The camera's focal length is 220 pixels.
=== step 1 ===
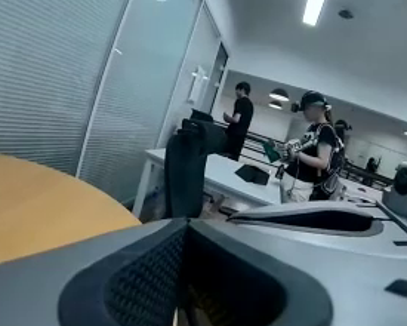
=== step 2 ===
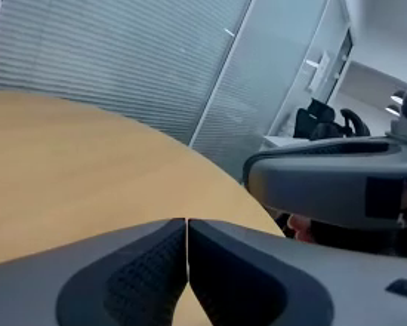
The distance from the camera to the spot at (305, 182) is 0.1 meters.
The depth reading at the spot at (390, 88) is 3.2 meters.
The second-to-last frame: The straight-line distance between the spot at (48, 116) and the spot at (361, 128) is 5.1 meters.
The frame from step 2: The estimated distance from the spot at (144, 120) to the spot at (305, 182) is 1.0 meters.
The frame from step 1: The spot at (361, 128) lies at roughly 4.1 meters from the camera.
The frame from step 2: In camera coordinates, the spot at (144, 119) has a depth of 1.0 meters.
